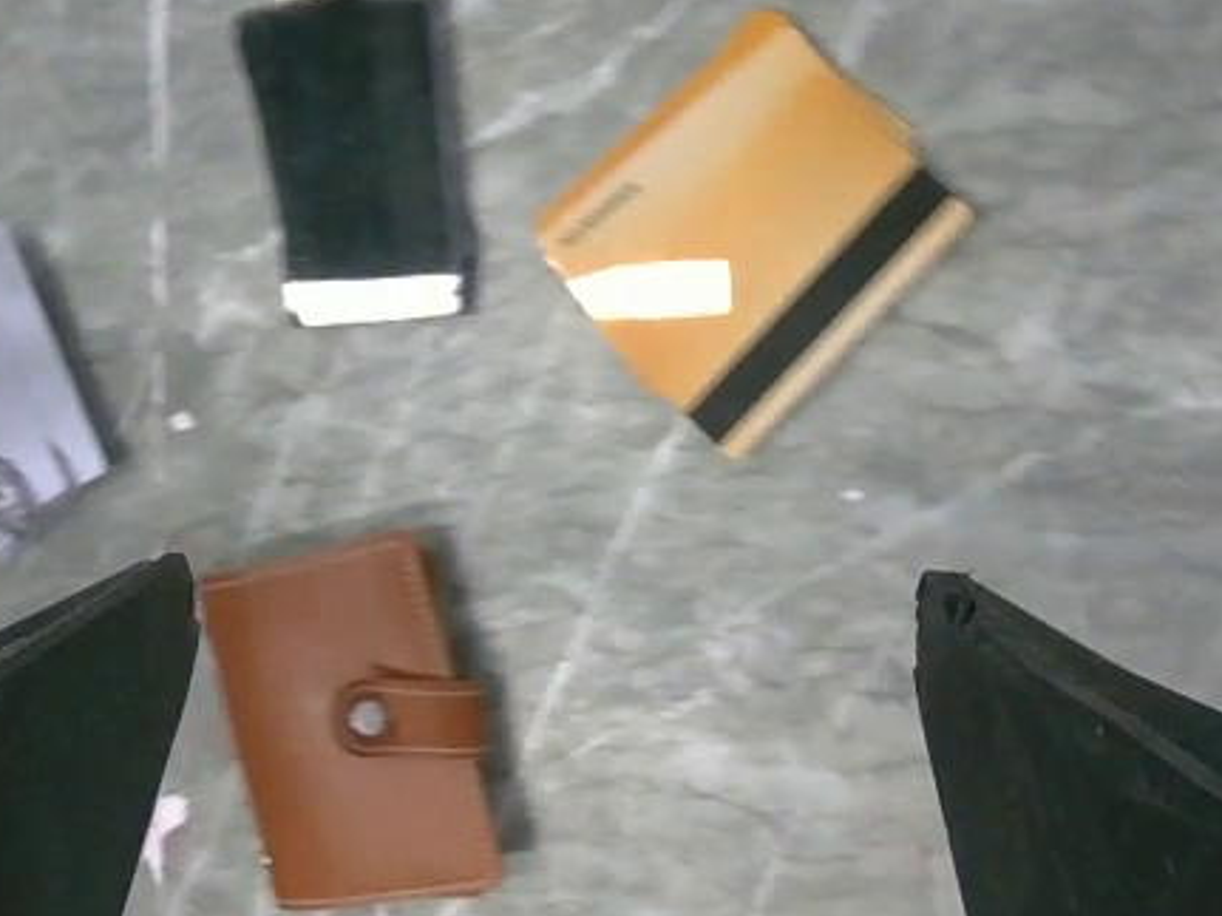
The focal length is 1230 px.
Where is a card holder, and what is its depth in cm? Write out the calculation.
Pixel: (355, 713)
Edges: (317, 550), (405, 896)
Apparent span = sqrt((405 - 317)**2 + (896 - 550)**2) = 357 px
Physical span ~ 10.4 cm
Distance = focal length * physical span / apparent span = 1230 * 10.4 / 357 = 35.8 cm
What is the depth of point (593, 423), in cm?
33.8
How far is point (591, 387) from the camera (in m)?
0.337
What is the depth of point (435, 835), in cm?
35.0
